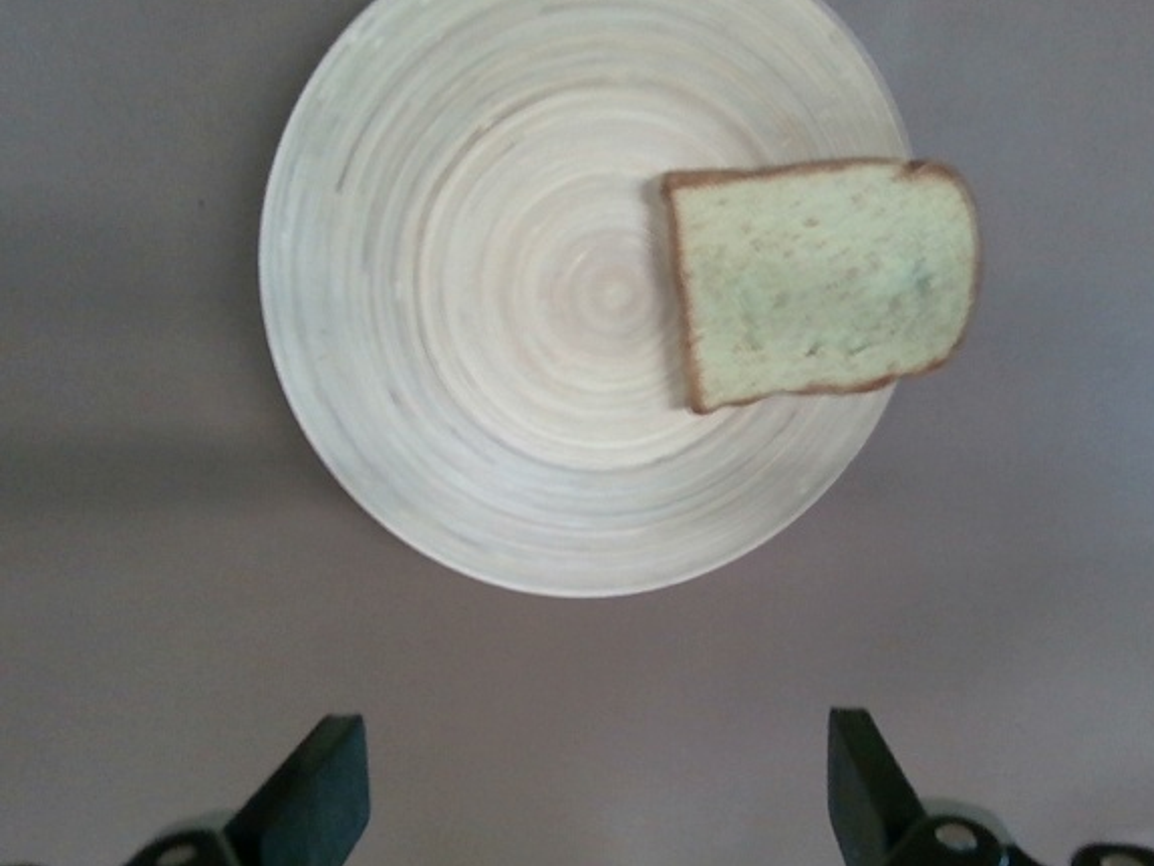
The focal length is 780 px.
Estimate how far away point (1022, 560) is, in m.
0.531
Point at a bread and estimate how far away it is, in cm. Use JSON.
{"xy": [826, 272], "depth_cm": 36.8}
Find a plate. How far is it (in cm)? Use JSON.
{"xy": [468, 291], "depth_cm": 35.8}
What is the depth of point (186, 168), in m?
0.321
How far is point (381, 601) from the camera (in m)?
0.410
